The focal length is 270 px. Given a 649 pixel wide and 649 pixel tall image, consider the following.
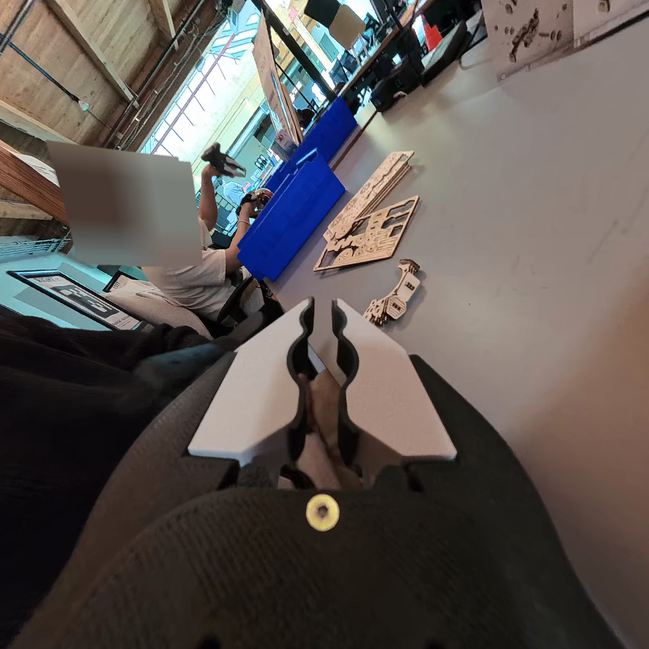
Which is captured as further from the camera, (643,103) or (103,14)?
(103,14)

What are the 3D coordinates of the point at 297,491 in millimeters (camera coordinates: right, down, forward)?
(-5, 33, 53)

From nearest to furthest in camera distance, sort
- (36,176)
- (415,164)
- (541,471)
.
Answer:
(541,471)
(415,164)
(36,176)

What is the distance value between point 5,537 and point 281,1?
707.1 cm

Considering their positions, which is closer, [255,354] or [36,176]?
[255,354]

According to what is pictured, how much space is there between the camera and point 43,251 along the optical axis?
4.558m

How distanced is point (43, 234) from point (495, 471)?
22.596 feet

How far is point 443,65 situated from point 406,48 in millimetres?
157

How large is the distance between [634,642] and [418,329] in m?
0.165

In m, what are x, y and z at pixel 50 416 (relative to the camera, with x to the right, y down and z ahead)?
(-0.252, 0.085, 0.250)

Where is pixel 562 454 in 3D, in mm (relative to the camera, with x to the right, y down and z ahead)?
(101, 55, 115)

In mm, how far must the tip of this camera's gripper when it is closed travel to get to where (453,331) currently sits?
101

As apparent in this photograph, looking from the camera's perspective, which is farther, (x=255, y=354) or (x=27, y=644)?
(x=255, y=354)

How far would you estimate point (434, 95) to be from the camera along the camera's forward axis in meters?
0.503

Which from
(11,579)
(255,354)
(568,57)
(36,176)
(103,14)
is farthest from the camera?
(103,14)

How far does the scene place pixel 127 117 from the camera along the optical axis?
477.5 centimetres

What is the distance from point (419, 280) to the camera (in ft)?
0.817

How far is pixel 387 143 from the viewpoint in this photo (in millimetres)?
563

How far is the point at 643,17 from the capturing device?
0.217 metres

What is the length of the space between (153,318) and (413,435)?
1.257 m

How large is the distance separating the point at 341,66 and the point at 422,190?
5.448 meters

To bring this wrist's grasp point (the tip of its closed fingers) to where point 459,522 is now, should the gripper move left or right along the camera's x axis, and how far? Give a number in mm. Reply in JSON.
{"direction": "right", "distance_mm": 24}

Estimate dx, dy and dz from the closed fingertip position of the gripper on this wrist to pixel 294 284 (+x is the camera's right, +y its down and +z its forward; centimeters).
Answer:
(-5.7, -6.1, 36.6)

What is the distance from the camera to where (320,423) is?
0.802 ft

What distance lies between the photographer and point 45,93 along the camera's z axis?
3445 mm

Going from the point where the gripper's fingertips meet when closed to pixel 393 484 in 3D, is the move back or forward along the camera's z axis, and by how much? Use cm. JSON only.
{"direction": "back", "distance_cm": 9.5}

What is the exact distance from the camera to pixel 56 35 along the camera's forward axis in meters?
3.119
